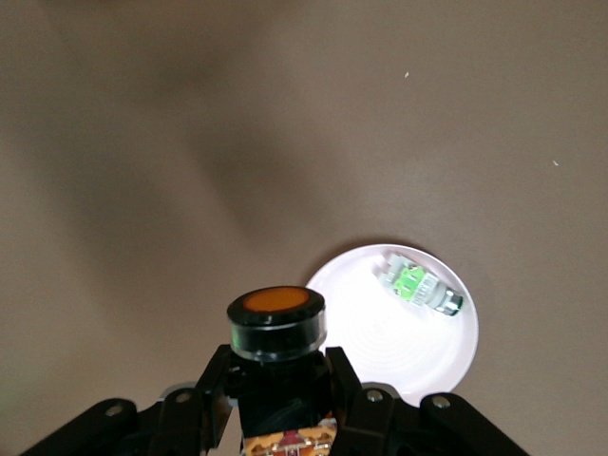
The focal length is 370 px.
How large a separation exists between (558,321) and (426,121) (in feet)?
0.81

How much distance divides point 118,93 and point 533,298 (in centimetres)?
48.3

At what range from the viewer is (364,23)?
1.155 feet

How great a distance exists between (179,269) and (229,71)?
21.7 cm

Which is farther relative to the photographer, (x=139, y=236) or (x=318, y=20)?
(x=139, y=236)

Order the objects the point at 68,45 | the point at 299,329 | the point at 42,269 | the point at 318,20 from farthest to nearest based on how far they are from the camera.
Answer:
the point at 42,269, the point at 68,45, the point at 318,20, the point at 299,329

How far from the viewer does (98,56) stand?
382 mm

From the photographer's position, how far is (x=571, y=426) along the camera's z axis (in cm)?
39.0

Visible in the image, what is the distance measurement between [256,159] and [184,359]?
244 mm

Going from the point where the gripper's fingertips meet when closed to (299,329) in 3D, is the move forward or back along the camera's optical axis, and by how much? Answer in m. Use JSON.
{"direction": "back", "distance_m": 0.038}

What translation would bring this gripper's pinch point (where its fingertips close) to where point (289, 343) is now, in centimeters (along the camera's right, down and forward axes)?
(0.5, -2.1, -3.9)

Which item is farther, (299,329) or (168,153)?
(168,153)

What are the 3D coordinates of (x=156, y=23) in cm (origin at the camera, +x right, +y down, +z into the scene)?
(-15.3, -21.0, 37.1)

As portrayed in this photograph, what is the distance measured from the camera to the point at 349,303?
0.39m

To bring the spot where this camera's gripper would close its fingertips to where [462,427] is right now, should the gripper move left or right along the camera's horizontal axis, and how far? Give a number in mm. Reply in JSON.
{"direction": "right", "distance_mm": 52}

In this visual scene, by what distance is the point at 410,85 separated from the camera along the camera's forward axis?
356 millimetres

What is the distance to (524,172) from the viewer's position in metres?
0.36

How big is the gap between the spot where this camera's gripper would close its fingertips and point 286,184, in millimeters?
243

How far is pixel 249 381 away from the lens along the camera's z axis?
5.08 inches

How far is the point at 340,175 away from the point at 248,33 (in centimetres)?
16.8

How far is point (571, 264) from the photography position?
366 mm

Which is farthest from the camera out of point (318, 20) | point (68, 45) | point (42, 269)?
point (42, 269)

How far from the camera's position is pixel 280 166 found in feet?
1.25

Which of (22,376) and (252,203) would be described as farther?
(22,376)

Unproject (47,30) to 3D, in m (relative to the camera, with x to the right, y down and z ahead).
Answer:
(-0.271, -0.209, 0.383)

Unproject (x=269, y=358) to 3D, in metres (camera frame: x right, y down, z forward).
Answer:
(-0.013, 0.044, 0.125)

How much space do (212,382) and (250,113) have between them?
11.93 inches
